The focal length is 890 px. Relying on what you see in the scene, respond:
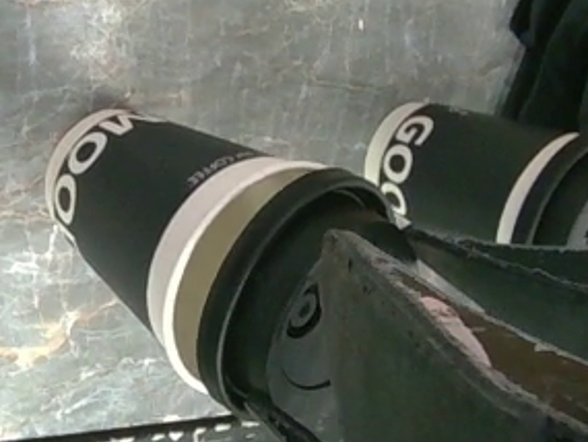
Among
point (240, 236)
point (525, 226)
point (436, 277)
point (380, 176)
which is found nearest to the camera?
point (240, 236)

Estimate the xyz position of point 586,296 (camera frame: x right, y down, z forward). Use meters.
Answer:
(0.070, 0.018, 0.241)

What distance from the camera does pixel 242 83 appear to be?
16.64 inches

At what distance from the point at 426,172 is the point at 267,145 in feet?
0.273

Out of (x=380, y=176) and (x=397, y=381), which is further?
(x=380, y=176)

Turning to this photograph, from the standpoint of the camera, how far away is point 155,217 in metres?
0.302

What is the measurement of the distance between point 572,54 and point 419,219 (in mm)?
168

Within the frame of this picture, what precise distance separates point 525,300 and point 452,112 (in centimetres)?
23.7

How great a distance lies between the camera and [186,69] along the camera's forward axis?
1.299 feet

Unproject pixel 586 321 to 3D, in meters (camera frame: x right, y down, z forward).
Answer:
(0.072, 0.024, 0.247)

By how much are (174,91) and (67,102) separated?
0.056 metres

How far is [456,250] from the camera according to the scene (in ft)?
0.922

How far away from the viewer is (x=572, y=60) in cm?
57.4

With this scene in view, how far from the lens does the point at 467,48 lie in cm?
53.4

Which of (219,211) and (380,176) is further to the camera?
(380,176)

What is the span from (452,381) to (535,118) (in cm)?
50.4

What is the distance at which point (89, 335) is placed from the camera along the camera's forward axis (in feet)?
1.363

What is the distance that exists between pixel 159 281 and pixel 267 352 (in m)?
0.044

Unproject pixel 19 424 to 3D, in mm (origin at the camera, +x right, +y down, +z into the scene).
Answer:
(-127, 95, 407)

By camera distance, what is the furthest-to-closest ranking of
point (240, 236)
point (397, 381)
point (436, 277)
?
point (436, 277) > point (240, 236) > point (397, 381)

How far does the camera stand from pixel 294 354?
0.922 ft

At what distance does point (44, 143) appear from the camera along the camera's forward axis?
0.358 m
